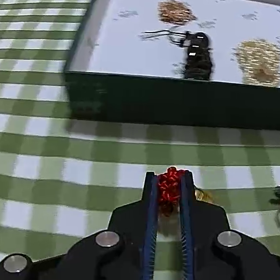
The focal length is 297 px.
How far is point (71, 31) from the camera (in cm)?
24.0
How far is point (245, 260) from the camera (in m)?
0.07
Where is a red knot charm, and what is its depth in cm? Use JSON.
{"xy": [168, 189], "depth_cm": 12.5}
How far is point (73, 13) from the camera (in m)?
0.26
